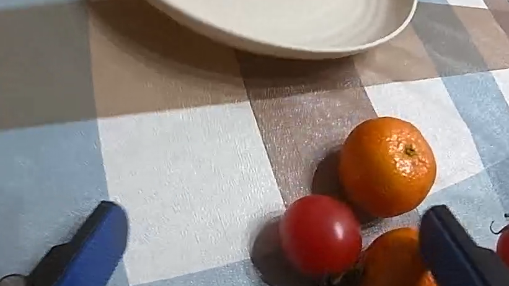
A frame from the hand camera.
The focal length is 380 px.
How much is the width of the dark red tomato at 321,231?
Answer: 27 millimetres.
